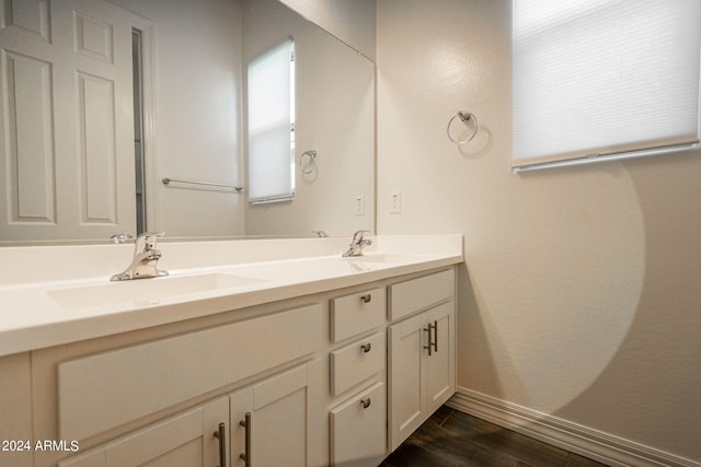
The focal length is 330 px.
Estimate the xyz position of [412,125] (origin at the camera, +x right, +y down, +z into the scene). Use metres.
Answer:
(0.33, -0.58, 1.78)

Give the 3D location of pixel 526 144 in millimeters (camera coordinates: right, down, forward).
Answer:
(746, -376, 1409)

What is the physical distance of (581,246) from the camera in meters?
1.31

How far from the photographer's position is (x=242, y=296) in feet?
2.30

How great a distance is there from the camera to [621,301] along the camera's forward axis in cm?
123

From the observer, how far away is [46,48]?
0.88 m

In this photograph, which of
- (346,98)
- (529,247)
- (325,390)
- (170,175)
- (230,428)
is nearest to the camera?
(230,428)

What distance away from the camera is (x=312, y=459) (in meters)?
0.87

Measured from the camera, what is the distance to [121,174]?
1.01 metres

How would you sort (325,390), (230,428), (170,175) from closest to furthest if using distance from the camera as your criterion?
(230,428) < (325,390) < (170,175)

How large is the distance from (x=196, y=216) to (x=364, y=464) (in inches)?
39.5

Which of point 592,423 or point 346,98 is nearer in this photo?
point 592,423

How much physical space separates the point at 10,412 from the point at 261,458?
48 centimetres

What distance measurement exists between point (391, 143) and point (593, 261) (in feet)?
3.62

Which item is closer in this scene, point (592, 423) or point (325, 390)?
point (325, 390)

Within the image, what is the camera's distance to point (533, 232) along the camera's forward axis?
141 cm

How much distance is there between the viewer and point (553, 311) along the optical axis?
4.52 ft

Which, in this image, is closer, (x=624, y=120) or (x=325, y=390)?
(x=325, y=390)

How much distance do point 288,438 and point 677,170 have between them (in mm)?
1481

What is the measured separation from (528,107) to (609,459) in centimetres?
141

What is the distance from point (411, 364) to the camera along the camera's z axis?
127 cm

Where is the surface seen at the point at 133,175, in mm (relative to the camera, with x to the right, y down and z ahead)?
(-676, -180, 1032)

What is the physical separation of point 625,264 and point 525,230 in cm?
36
